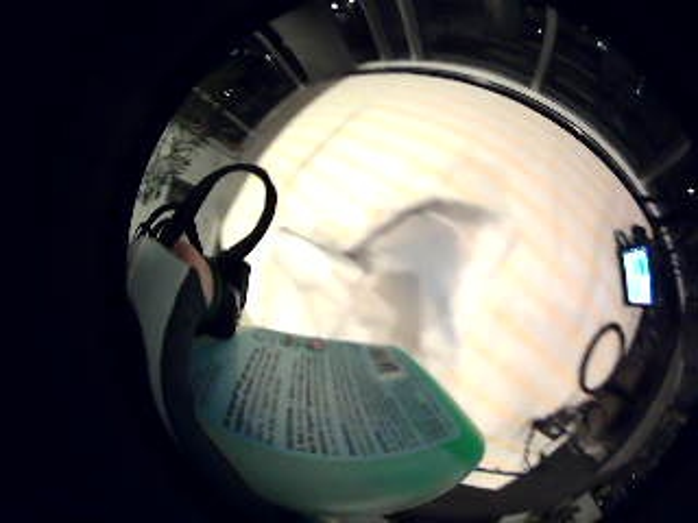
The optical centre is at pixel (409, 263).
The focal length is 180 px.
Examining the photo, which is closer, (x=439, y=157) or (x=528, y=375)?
(x=528, y=375)

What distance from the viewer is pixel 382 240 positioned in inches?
10.81

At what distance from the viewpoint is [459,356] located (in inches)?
9.46

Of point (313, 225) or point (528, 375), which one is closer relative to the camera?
point (528, 375)

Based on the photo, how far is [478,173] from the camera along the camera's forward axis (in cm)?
27.3

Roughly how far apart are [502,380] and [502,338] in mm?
77

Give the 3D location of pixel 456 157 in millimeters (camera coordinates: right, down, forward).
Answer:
(87, -194, 283)

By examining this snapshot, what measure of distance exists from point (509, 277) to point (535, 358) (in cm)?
14.9

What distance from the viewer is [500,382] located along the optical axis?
22.4 centimetres

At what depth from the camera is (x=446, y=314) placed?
250 mm

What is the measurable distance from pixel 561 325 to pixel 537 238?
0.155 metres

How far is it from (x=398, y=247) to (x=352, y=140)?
0.947ft

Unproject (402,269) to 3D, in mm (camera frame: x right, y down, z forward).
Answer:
(-10, 8, 264)

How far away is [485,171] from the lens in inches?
10.70

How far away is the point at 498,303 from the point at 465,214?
0.469 feet

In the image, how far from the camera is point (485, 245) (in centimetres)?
24.9

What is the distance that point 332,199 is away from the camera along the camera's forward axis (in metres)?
0.315

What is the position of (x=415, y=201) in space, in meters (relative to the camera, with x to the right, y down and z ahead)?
(0.010, -0.101, 0.279)

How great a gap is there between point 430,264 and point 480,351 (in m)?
0.156

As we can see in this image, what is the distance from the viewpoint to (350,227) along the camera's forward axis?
0.983ft
